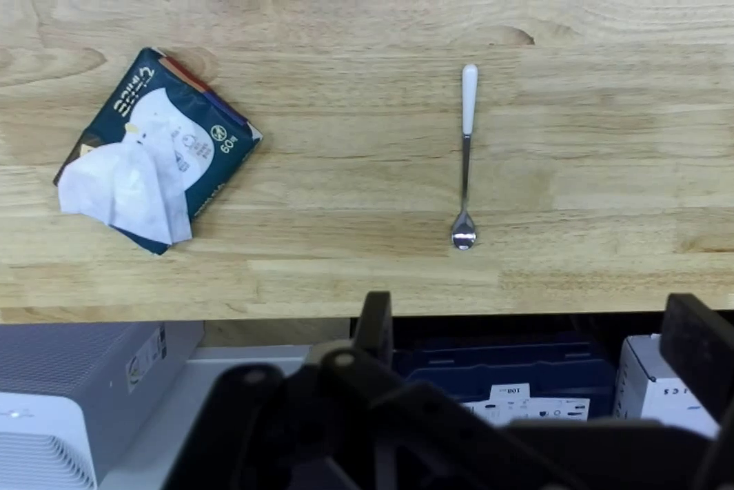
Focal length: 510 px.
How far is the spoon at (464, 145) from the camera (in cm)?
47.7
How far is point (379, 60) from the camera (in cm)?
44.4
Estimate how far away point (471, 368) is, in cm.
85.7
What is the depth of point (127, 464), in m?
1.042
